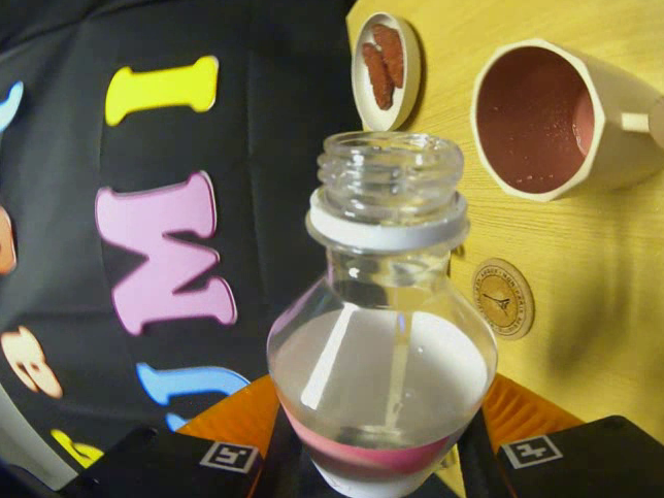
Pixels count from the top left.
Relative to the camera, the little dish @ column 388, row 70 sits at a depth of 419 mm.
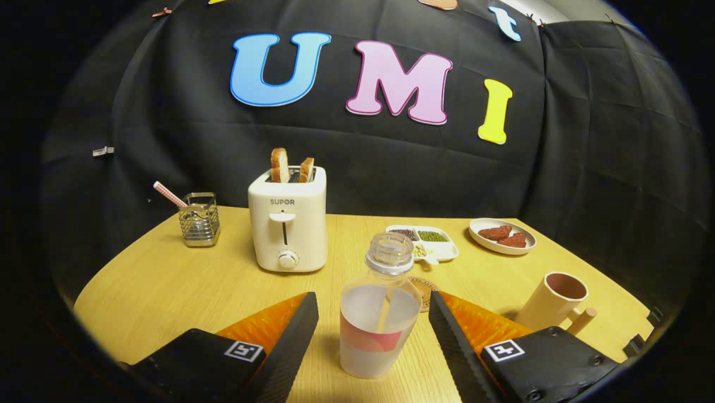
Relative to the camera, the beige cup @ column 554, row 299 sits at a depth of 179 mm.
